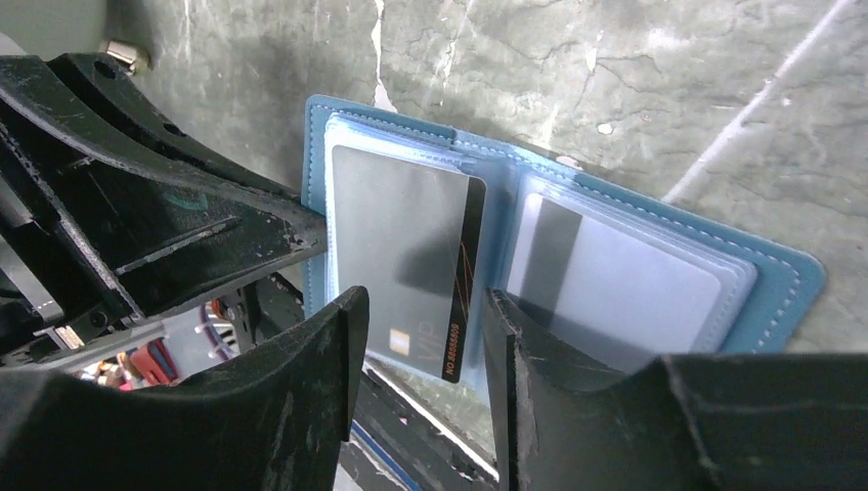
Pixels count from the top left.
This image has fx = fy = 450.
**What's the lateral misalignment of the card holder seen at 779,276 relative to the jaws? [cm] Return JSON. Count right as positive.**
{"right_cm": 7.9}

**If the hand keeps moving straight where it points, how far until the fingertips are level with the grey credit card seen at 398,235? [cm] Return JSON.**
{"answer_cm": 1.5}

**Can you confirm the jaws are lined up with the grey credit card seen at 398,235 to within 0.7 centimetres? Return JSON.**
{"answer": false}

